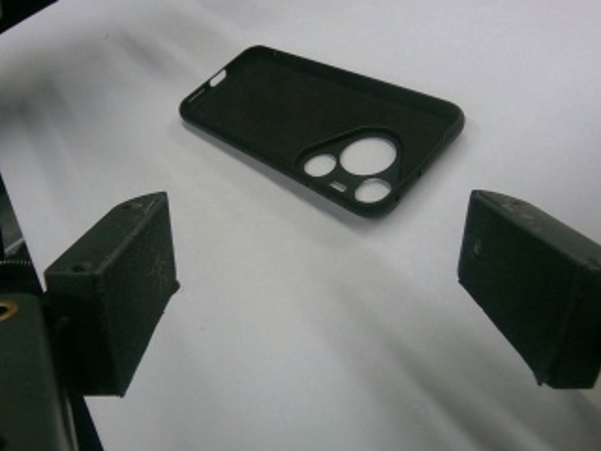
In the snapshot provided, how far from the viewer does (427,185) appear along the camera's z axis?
192 mm

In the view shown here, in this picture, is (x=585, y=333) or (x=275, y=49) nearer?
(x=585, y=333)

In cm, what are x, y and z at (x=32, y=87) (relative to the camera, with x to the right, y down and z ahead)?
(-24.4, -12.6, 36.3)

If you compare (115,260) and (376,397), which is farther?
(376,397)

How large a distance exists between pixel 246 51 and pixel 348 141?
0.12 metres

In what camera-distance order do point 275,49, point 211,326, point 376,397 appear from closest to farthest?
point 376,397 < point 211,326 < point 275,49

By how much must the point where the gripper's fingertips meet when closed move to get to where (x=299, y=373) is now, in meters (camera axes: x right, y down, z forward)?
(-0.006, 0.050, 0.044)

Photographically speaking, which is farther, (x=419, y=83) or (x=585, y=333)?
(x=419, y=83)

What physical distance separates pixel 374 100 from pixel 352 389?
0.16 meters

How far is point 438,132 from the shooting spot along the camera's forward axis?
0.674 ft

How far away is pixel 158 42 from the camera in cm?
34.9

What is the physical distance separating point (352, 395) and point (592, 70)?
20.0cm

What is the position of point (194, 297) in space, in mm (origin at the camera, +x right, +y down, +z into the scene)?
(-49, 34, 189)

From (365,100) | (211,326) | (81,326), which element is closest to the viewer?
(81,326)

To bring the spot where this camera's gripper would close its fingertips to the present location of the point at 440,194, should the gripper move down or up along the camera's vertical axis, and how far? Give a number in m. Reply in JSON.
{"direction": "up", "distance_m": 0.021}

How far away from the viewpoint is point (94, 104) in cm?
31.6

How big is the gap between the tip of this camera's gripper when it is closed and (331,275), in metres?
0.07

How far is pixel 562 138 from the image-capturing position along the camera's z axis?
0.621 ft

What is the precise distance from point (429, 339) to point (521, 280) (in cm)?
7.3

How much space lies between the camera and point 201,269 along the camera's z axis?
7.74 inches

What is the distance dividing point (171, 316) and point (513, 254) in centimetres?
14.7

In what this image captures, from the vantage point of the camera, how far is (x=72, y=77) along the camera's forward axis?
352 mm

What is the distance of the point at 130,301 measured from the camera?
8.0 centimetres

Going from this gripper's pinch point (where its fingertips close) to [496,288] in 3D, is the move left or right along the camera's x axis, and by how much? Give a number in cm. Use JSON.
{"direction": "right", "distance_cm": 3.9}

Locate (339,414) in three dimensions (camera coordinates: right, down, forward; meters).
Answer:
(0.014, 0.067, 0.144)

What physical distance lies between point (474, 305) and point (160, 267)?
4.59 inches

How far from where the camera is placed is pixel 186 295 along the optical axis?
190 mm
